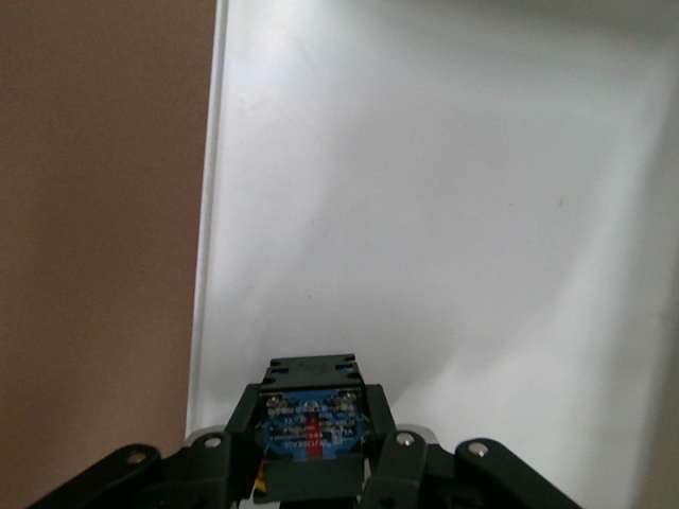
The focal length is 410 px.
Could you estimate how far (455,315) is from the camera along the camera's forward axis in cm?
16.4

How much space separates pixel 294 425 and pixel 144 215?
0.477 ft

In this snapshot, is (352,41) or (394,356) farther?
(394,356)

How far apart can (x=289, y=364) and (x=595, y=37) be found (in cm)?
16.7

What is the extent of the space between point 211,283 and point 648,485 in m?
0.214

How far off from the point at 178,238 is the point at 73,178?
6.0cm

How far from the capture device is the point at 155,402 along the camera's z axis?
23.1 cm

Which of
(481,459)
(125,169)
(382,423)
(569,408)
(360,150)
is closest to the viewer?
(481,459)

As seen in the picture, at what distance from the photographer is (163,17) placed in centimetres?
20.3

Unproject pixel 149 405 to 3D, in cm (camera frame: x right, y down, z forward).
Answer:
(-10.9, 8.5, 23.1)

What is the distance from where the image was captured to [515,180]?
158 millimetres

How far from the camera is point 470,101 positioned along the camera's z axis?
0.495ft

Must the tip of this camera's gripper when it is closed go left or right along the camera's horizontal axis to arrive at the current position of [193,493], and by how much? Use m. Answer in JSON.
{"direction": "left", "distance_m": 0.021}

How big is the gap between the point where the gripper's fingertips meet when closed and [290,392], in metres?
0.037

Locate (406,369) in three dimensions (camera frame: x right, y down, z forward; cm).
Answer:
(2.6, 4.6, 16.5)

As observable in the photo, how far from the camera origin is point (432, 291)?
0.161m

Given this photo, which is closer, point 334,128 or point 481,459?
point 481,459

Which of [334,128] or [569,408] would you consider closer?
[334,128]

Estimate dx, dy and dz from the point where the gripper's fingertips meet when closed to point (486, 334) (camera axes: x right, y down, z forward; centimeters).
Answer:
(6.9, -2.8, 0.3)

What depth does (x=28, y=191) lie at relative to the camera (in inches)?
8.14

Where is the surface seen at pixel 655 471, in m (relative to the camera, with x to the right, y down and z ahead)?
(0.143, 0.098, 0.186)

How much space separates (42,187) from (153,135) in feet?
0.202

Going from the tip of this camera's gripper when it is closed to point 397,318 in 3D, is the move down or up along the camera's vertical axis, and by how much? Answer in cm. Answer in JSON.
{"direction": "up", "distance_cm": 3.5}

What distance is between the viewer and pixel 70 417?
0.747ft

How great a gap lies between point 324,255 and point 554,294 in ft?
0.314

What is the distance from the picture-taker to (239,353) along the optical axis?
0.155m

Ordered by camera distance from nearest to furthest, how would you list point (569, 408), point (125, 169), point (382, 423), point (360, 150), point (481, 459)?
1. point (481, 459)
2. point (382, 423)
3. point (360, 150)
4. point (569, 408)
5. point (125, 169)
